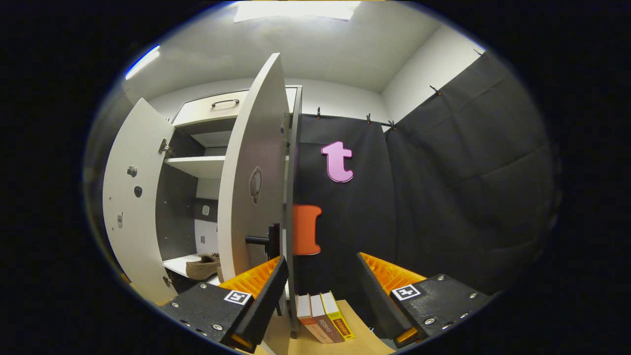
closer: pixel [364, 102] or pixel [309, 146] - pixel [309, 146]
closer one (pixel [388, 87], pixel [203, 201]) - pixel [203, 201]
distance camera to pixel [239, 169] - 5.4 in
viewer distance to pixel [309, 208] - 33.1 in
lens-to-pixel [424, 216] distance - 27.3 in
